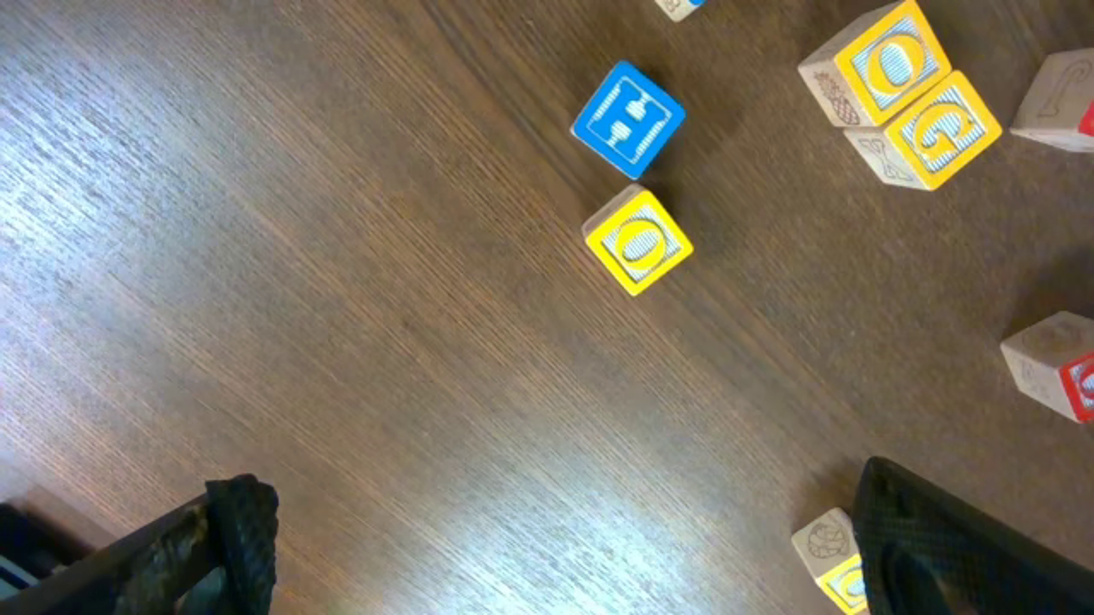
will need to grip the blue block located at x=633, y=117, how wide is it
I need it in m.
0.029 m wide.
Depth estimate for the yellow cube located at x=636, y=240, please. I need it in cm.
Depth: 20.9 cm.
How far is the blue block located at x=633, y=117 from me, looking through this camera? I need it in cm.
The camera is 19.5 cm from the blue block located at x=633, y=117.
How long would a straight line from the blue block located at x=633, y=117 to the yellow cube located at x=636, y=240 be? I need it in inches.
1.7 in or so.
